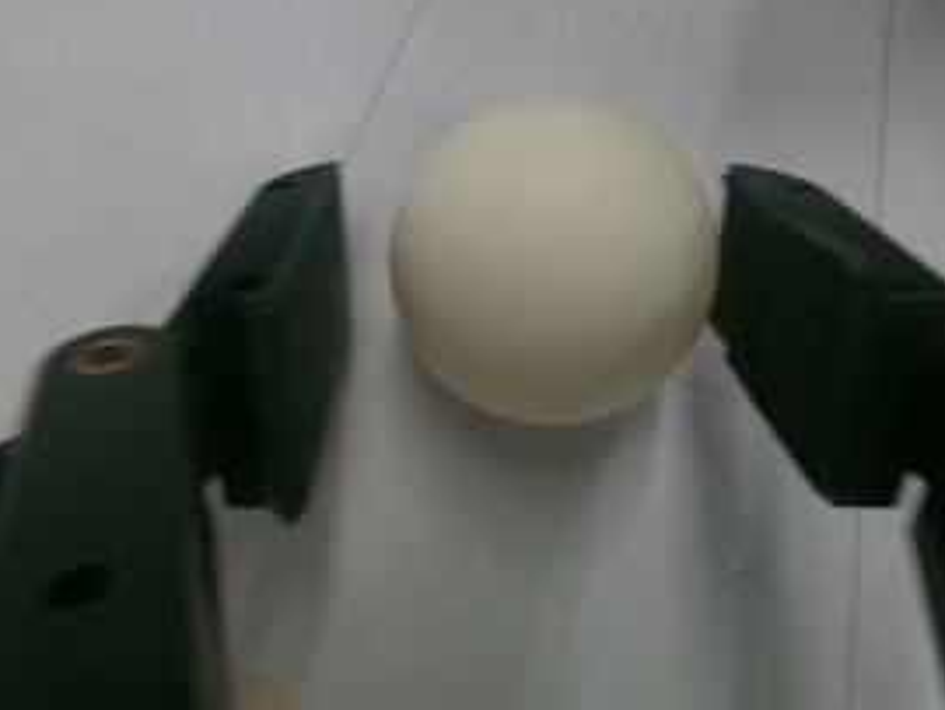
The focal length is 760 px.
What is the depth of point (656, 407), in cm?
11.4
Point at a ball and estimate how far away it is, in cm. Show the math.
Location: (554, 257)
Edge pixels: (390, 262), (715, 262)
Size in the image = 715 − 390 = 325 px
True size ≈ 3.5 cm
Distance from the camera = focal length × true size / size in the image = 760 × 3.5 / 325 = 8.2 cm
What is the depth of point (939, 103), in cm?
16.0
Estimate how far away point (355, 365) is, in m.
0.105
